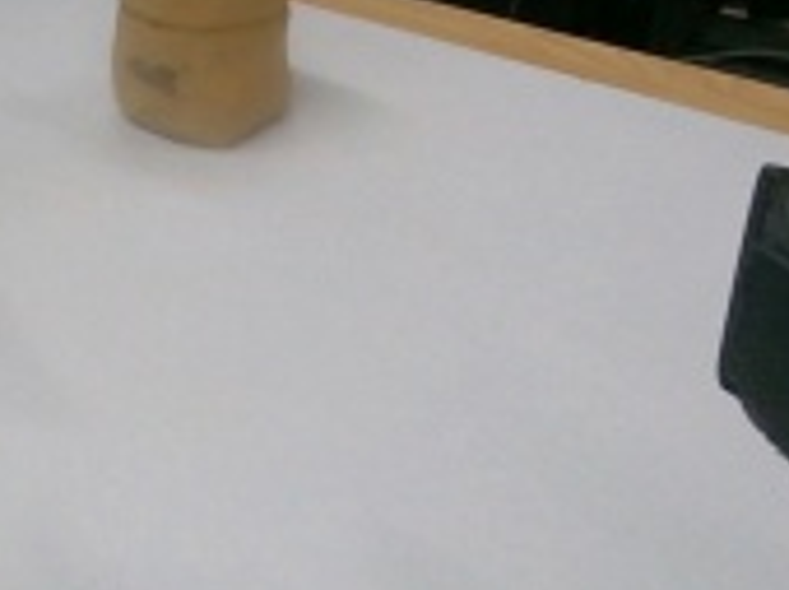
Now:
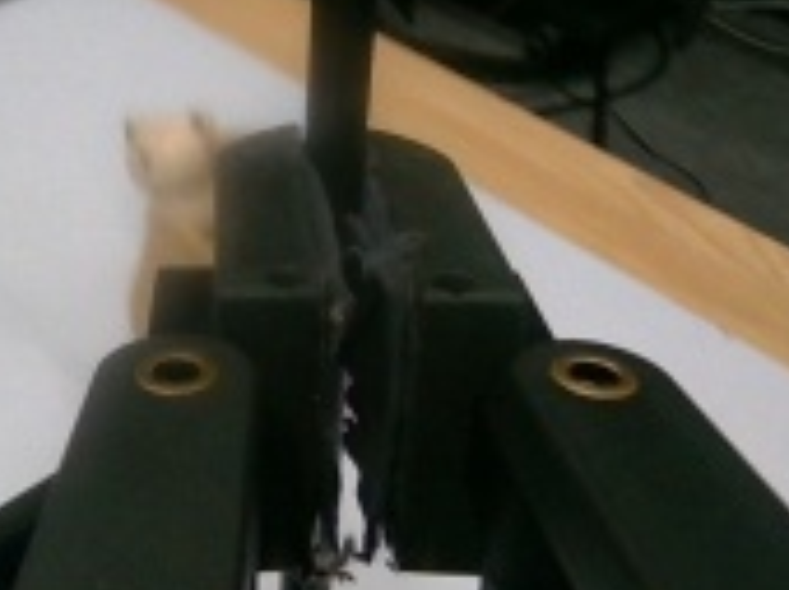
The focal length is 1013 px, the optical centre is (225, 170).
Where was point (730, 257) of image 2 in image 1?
[604, 62]
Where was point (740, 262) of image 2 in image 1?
[611, 62]
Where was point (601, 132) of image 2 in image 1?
hidden
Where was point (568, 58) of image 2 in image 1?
hidden
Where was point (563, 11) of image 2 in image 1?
hidden
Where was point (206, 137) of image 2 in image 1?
out of view
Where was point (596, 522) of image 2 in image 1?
on the gripper
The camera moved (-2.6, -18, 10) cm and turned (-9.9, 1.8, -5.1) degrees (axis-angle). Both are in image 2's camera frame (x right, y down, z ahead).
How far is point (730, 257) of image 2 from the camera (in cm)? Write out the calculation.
Match in image 1: (604, 62)
Lens distortion: small
Corrected for the turn = (604, 62) rotated by (9.9, -1.8, 5.1) degrees = (595, -84)
Parallax in y = -84 − 257 = -341 px
Pixels from centre = -84 − 170 = -254 px
Depth = (focal length × move down − pixels from centre × move ahead) ÷ parallax = (1013 × (-18) − (-254) × 10) ÷ (-341) = (-18234 − (-2540)) ÷ (-341) = -15694 ÷ (-341) = 46.0 cm
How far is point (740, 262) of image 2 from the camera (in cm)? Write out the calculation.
Match in image 1: (611, 62)
Lens distortion: small
Corrected for the turn = (611, 62) rotated by (9.9, -1.8, 5.1) degrees = (602, -83)
Parallax in y = -83 − 262 = -345 px
Pixels from centre = -83 − 170 = -253 px
Depth = (focal length × move down − pixels from centre × move ahead) ÷ parallax = (1013 × (-18) − (-253) × 10) ÷ (-345) = (-18234 − (-2530)) ÷ (-345) = -15704 ÷ (-345) = 45.5 cm
